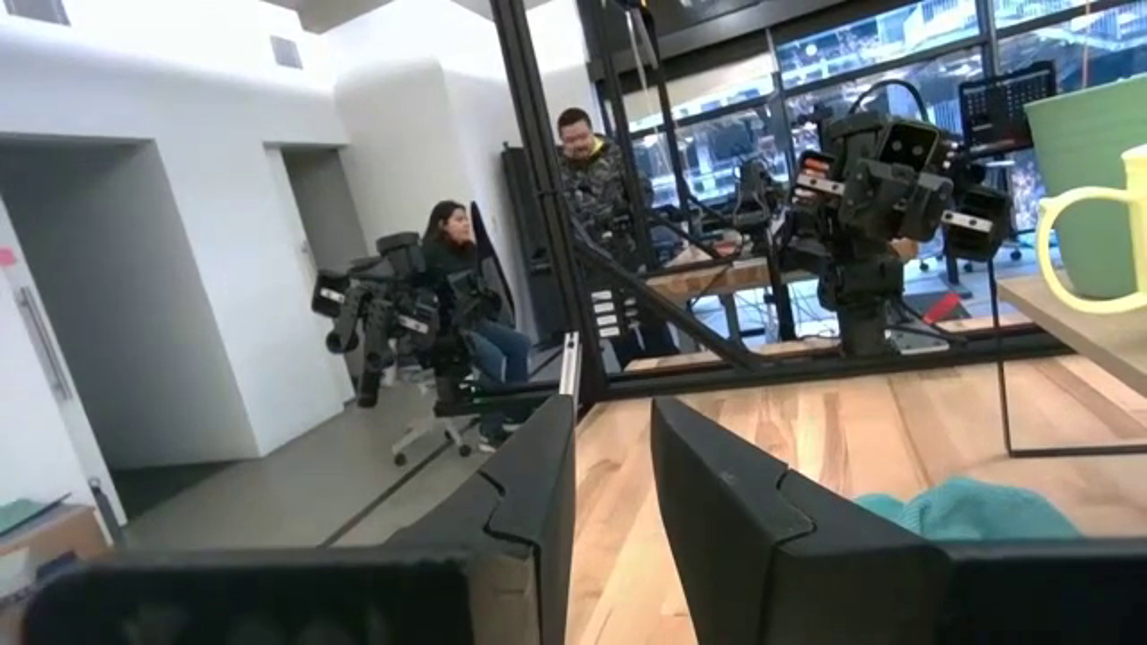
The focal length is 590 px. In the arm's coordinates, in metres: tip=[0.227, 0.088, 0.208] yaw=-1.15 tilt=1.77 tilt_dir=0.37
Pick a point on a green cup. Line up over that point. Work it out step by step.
Green cup: pixel (1088, 124)
Going straight down, the gripper lands: below the picture
Offset right in the picture ≈ 0.281 m
Offset up in the picture ≈ 0.217 m
Picture right, in the arm's axes = (cos(yaw), sin(yaw)) = (cos(-1.15), sin(-1.15)) = (0.408, -0.913)
Picture up, in the arm's axes = (-sin(yaw), cos(yaw)) = (0.913, 0.408)
Move = offset right × picture right + offset up × picture up = 0.281 × (0.408, -0.913) + 0.217 × (0.913, 0.408) = (0.313, -0.168) m
New position = tip + move = (0.227, 0.088) + (0.313, -0.168) = (0.540, -0.080) m
Length of the move = √(0.313² + (-0.168)²) = 0.355 m
Lined up already (within 0.02 m)? 0.355 ≥ 0.02, so no
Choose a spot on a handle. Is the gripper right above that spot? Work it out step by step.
Handle: pixel (1052, 206)
Going straight down, the gripper lands: below the picture
Offset right in the picture ≈ 0.218 m
Offset up in the picture ≈ 0.166 m
Picture right, in the arm's axes = (cos(yaw), sin(yaw)) = (cos(-1.15), sin(-1.15)) = (0.408, -0.913)
Picture up, in the arm's axes = (-sin(yaw), cos(yaw)) = (0.913, 0.408)
Move = offset right × picture right + offset up × picture up = 0.218 × (0.408, -0.913) + 0.166 × (0.913, 0.408) = (0.241, -0.131) m
New position = tip + move = (0.227, 0.088) + (0.241, -0.131) = (0.468, -0.043) m
Length of the move = √(0.241² + (-0.131)²) = 0.274 m
Lined up (within 0.02 m)? 0.274 ≥ 0.02, so no
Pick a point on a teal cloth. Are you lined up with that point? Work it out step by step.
Teal cloth: pixel (970, 509)
Going straight down, the gripper lands: below the picture
Offset right in the picture ≈ 0.175 m
Offset up in the picture ≈ 0.185 m
Picture right, in the arm's axes = (cos(yaw), sin(yaw)) = (cos(-1.15), sin(-1.15)) = (0.408, -0.913)
Picture up, in the arm's axes = (-sin(yaw), cos(yaw)) = (0.913, 0.408)
Move = offset right × picture right + offset up × picture up = 0.175 × (0.408, -0.913) + 0.185 × (0.913, 0.408) = (0.240, -0.084) m
New position = tip + move = (0.227, 0.088) + (0.240, -0.084) = (0.467, 0.004) m
Length of the move = √(0.240² + (-0.084)²) = 0.254 m
Lined up (within 0.02 m)? 0.254 ≥ 0.02, so no
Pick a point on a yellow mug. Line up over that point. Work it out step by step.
Yellow mug: pixel (1133, 196)
Going straight down, the gripper lands: below the picture
Offset right in the picture ≈ 0.242 m
Offset up in the picture ≈ 0.154 m
Picture right, in the arm's axes = (cos(yaw), sin(yaw)) = (cos(-1.15), sin(-1.15)) = (0.408, -0.913)
Picture up, in the arm's axes = (-sin(yaw), cos(yaw)) = (0.913, 0.408)
Move = offset right × picture right + offset up × picture up = 0.242 × (0.408, -0.913) + 0.154 × (0.913, 0.408) = (0.239, -0.158) m
New position = tip + move = (0.227, 0.088) + (0.239, -0.158) = (0.466, -0.070) m
Length of the move = √(0.239² + (-0.158)²) = 0.287 m
Lined up already (within 0.02 m)? 0.287 ≥ 0.02, so no
